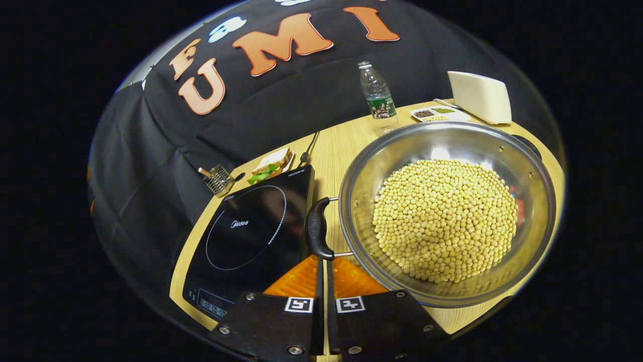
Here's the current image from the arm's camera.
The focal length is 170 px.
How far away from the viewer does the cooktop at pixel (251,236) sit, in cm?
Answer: 22.3 centimetres
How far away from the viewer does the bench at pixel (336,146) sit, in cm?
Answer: 47.7 centimetres
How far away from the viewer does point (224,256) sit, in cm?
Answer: 20.5 centimetres
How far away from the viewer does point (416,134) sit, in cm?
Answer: 22.7 centimetres
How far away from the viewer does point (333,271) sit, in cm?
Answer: 10.9 centimetres
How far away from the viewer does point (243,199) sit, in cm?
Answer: 33.0 centimetres
